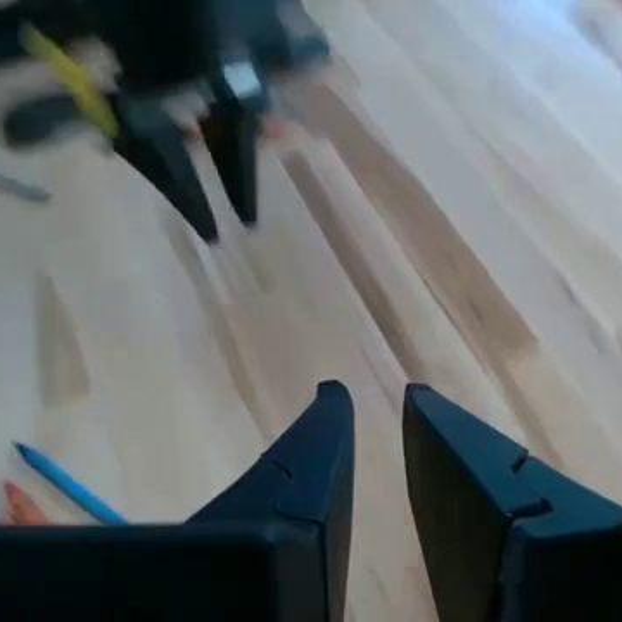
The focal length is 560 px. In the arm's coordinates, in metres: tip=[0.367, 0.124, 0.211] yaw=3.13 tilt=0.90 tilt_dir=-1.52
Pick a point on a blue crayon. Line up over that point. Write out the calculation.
Blue crayon: at (38, 460)
Spot straight below the gripper: (383, 556)
Gap right in the picture ≈ -0.198 m
Gap up in the picture ≈ 0.051 m
Picture right, in the arm's axes = (cos(yaw), sin(yaw)) = (cos(3.13), sin(3.13)) = (-1.000, 0.012)
Picture up, in the arm's axes = (-sin(yaw), cos(yaw)) = (-0.012, -1.000)
Move = gap right · picture right + gap up · picture up = -0.198 · (-1.000, 0.012) + 0.051 · (-0.012, -1.000) = (0.197, -0.053) m
New position = tip + move = (0.367, 0.124) + (0.197, -0.053) = (0.564, 0.071) m
Distance to move = √(0.197² + (-0.053)²) = 0.204 m
Lined up before moving (within 0.02 m)? 0.204 ≥ 0.02, so no
